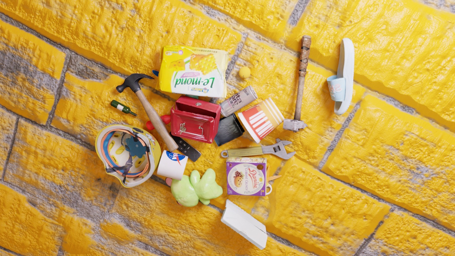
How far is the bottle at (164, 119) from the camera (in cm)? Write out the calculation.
Edges: (146, 126), (170, 118)
Actual span ≈ 9.4 cm
Span in pixels = sqrt((170 - 146)^2 + (126 - 118)^2) = 25 px
Focal length ≈ 330 px
Depth = focal length * actual span / span in pixels = 330 * 9.4 / 25 = 124.1 cm
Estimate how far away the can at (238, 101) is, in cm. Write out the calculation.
Edges: (221, 112), (255, 91)
Actual span ≈ 14.0 cm
Span in pixels = sqrt((255 - 221)^2 + (112 - 91)^2) = 40 px
Depth = focal length * actual span / span in pixels = 330 * 14.0 / 40 = 115.5 cm
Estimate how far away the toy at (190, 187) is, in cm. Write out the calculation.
Edges: (176, 200), (221, 186)
Actual span ≈ 17.9 cm
Span in pixels = sqrt((221 - 176)^2 + (200 - 186)^2) = 47 px
Depth = focal length * actual span / span in pixels = 330 * 17.9 / 47 = 125.7 cm
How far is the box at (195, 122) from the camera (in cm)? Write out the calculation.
Edges: (170, 113), (218, 124)
Actual span ≈ 17.1 cm
Span in pixels = sqrt((218 - 170)^2 + (124 - 113)^2) = 49 px
Depth = focal length * actual span / span in pixels = 330 * 17.1 / 49 = 115.2 cm
